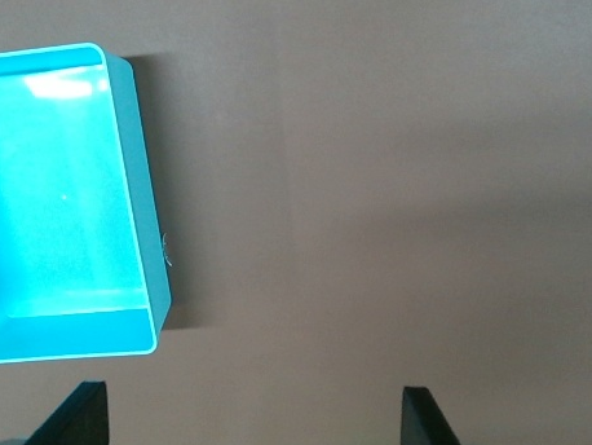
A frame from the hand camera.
Let me know the depth of the point at (288, 96). I need it in cm.
Answer: 56.5 cm
camera to the empty bin @ (135, 206) distance pls
I need it in cm.
Answer: 52.2 cm
How far is the point at (542, 17) from where the picture was taken (cm)?
Answer: 53.9 cm
Is it the case that the point at (381, 9) is closer to the camera than the point at (278, 361)?
Answer: Yep
Less than 80 cm from the camera: is that where the point at (588, 224) is?
Answer: Yep
Along the viewing direction, how far away is the point at (78, 114) (cm)?
Answer: 57.3 cm
